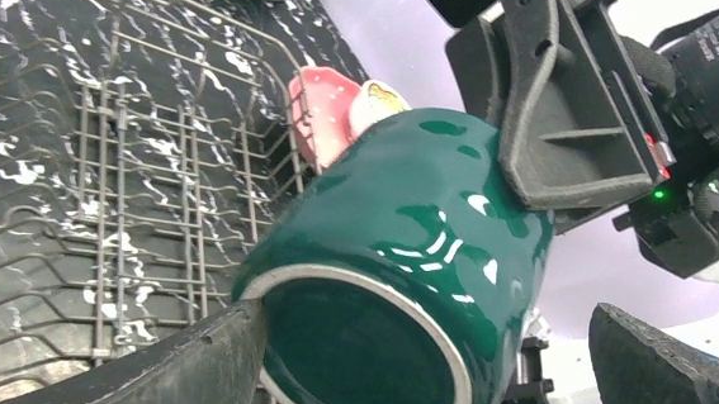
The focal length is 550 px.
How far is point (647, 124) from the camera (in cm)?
22.3
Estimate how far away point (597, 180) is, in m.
0.209
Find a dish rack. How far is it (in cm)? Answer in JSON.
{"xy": [105, 171], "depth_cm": 47.5}
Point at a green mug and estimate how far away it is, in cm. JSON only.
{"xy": [393, 270], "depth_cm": 12.7}
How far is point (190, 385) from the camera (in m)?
0.103
